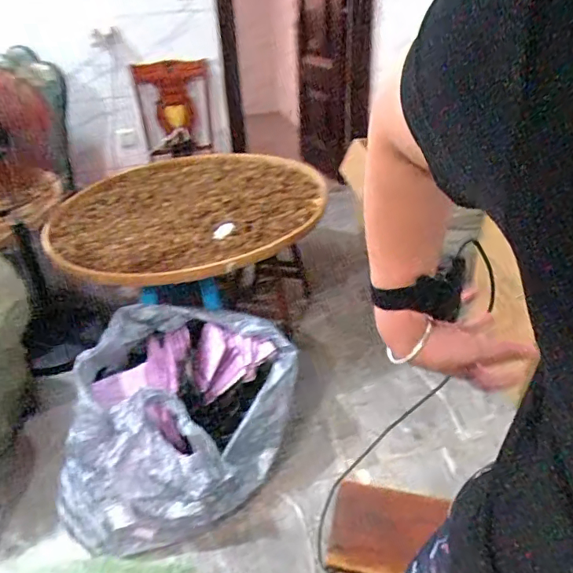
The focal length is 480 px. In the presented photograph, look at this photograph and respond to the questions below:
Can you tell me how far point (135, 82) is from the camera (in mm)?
2589

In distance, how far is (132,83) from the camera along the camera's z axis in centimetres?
256.5

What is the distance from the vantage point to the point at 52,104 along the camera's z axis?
6.473 feet

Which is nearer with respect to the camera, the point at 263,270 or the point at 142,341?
the point at 142,341

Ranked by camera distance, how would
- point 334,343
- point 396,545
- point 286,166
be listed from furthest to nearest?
point 286,166, point 334,343, point 396,545

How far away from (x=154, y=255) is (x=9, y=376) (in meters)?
0.610

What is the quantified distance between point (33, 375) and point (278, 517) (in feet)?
3.521

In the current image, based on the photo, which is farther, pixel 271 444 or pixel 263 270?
pixel 263 270

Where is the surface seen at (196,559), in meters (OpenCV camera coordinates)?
(-0.233, 0.707, 1.266)

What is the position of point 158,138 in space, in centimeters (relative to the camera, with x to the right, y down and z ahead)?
(-71.5, -82.3, 265.4)

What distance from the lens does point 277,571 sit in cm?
126.5

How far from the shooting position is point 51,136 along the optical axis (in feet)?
7.003

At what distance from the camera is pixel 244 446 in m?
1.394

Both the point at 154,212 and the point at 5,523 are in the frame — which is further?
the point at 154,212

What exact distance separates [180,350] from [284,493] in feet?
1.732

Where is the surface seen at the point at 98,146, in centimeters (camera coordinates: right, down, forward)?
(-101.1, -75.2, 255.5)

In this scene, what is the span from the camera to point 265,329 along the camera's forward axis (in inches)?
64.38

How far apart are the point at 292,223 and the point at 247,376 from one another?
66.3 centimetres

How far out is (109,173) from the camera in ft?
8.769

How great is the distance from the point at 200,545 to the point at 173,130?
207.8cm

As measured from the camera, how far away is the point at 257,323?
64.58 inches

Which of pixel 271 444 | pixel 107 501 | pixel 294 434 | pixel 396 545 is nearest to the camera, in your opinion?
pixel 396 545

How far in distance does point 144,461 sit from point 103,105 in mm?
1958
